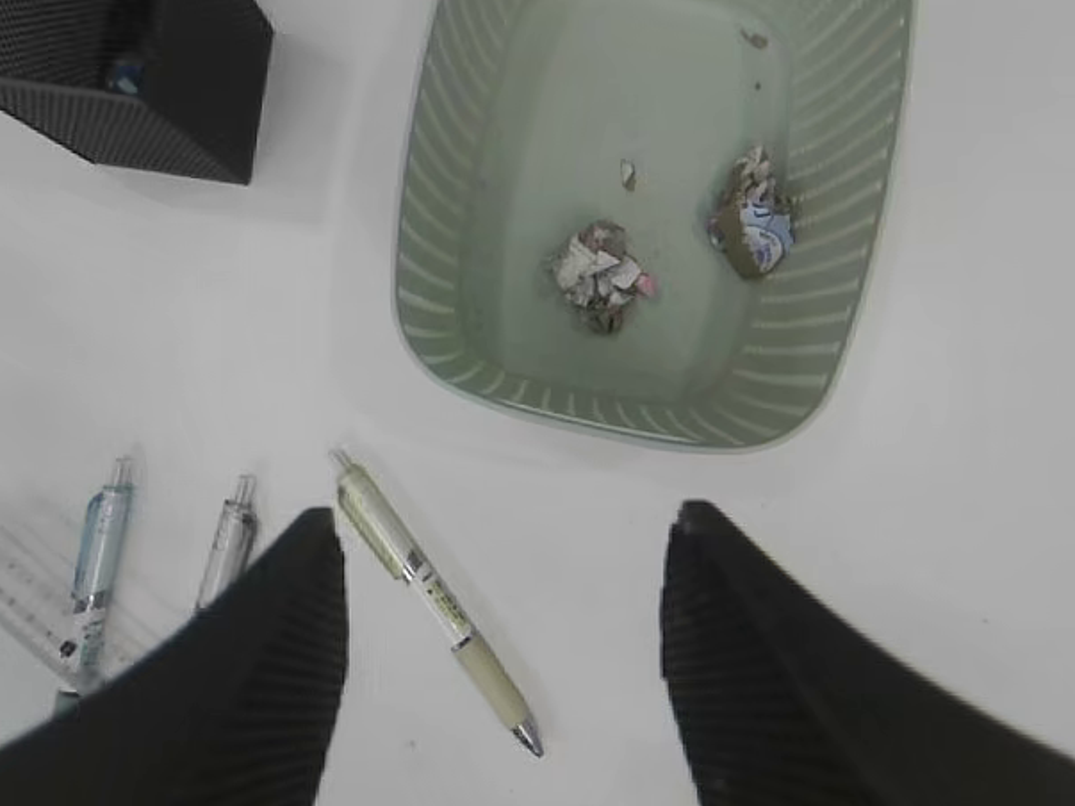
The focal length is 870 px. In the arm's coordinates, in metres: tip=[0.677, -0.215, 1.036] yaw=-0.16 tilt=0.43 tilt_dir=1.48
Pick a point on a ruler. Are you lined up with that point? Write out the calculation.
Ruler: pixel (15, 580)
Spot straight below the gripper: (507, 410)
Offset right in the picture: about -0.206 m
Offset up in the picture: about -0.069 m
Picture right, in the arm's axes = (cos(yaw), sin(yaw)) = (cos(-0.16), sin(-0.16)) = (0.987, -0.159)
Picture up, in the arm's axes = (-sin(yaw), cos(yaw)) = (0.159, 0.987)
Move = offset right * picture right + offset up * picture up = -0.206 * (0.987, -0.159) + (-0.069) * (0.159, 0.987) = (-0.214, -0.035) m
Target = tip + move = (0.677, -0.215) + (-0.214, -0.035) = (0.463, -0.250) m
Distance to move = sqrt((-0.214)^2 + (-0.035)^2) = 0.217 m
Lined up (within 0.02 m)? 0.217 >= 0.02, so no
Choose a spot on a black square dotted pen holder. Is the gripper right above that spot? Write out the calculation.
Black square dotted pen holder: pixel (125, 54)
Spot straight below the gripper: (507, 410)
Offset right in the picture: about -0.163 m
Offset up in the picture: about 0.154 m
Picture right, in the arm's axes = (cos(yaw), sin(yaw)) = (cos(-0.16), sin(-0.16)) = (0.987, -0.159)
Picture up, in the arm's axes = (-sin(yaw), cos(yaw)) = (0.159, 0.987)
Move = offset right * picture right + offset up * picture up = -0.163 * (0.987, -0.159) + 0.154 * (0.159, 0.987) = (-0.136, 0.178) m
Target = tip + move = (0.677, -0.215) + (-0.136, 0.178) = (0.541, -0.037) m
Distance to move = sqrt((-0.136)^2 + 0.178^2) = 0.224 m
Lined up (within 0.02 m)? 0.224 >= 0.02, so no
